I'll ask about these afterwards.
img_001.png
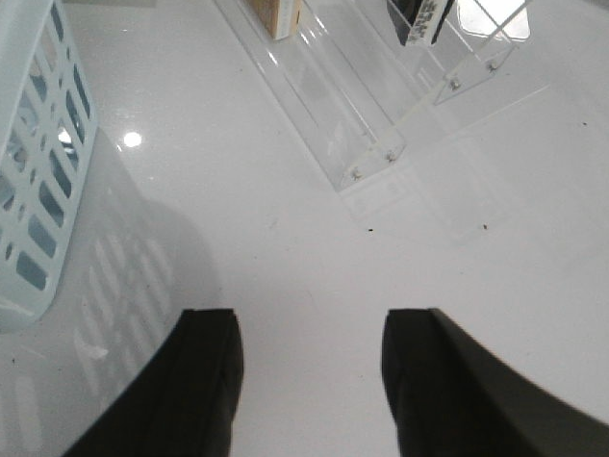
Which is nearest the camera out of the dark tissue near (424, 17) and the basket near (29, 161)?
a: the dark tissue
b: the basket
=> b
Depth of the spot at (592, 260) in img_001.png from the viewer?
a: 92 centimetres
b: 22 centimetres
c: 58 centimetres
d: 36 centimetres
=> d
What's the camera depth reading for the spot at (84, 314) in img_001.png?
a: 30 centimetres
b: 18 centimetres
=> a
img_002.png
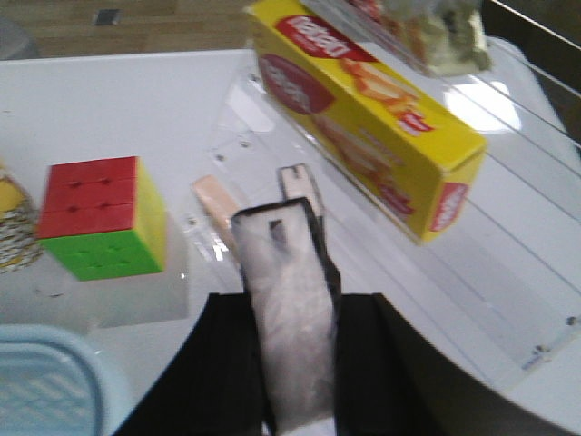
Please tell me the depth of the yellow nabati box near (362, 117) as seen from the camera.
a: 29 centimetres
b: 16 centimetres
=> a
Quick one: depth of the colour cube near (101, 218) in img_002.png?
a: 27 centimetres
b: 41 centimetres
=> b
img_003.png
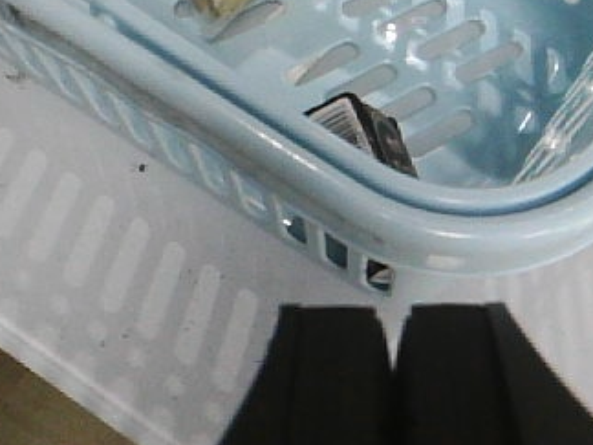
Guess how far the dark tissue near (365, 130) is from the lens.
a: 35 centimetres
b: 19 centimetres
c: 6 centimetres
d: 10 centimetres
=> a
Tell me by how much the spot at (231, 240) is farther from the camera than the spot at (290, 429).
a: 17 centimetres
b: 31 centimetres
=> b
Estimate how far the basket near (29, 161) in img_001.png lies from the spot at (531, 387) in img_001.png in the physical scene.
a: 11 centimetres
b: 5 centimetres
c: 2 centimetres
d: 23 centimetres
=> d
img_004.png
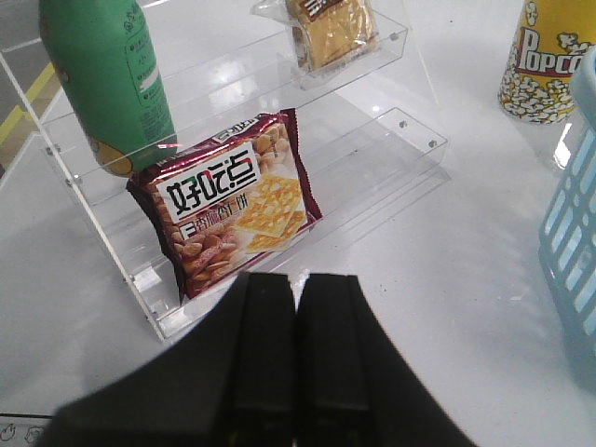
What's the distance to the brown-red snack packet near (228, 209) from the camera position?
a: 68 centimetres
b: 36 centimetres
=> b
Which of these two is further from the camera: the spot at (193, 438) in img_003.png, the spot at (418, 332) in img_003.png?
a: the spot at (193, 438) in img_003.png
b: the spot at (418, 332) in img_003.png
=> a
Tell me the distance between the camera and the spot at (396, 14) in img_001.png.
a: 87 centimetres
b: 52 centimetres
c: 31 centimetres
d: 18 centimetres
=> c
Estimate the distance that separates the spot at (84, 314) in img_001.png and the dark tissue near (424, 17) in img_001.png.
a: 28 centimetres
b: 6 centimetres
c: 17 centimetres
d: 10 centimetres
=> a
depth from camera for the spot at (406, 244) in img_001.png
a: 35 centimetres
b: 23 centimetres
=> a
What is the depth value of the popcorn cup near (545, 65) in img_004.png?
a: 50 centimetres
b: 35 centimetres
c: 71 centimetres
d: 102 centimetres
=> a
